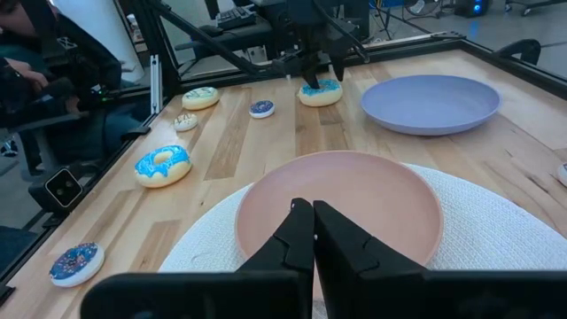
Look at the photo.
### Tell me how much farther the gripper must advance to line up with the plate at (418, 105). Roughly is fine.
15 inches forward.

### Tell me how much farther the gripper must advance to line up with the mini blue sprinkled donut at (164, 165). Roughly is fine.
11 inches forward.

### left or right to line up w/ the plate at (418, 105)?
Right.

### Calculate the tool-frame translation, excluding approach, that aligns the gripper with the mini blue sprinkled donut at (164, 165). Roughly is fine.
To center the mini blue sprinkled donut at (164, 165) on the tool axis, the gripper moves 7 inches to the left and 4 inches down.

